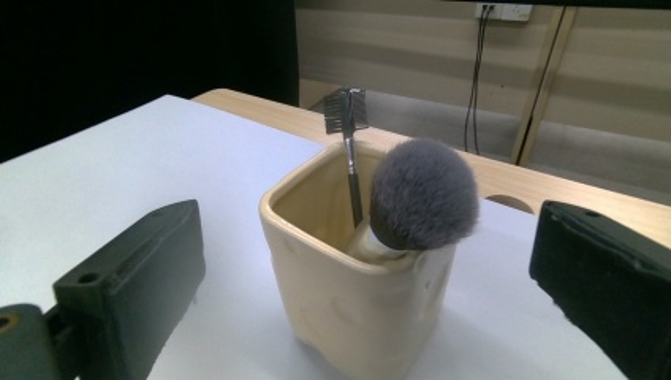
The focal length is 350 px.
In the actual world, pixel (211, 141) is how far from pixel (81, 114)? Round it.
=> 0.55 m
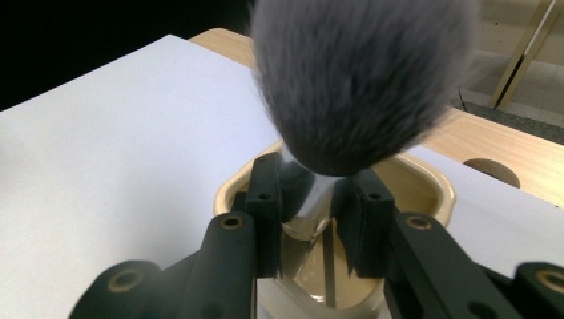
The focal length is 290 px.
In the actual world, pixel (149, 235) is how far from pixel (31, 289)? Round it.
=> 0.09 m
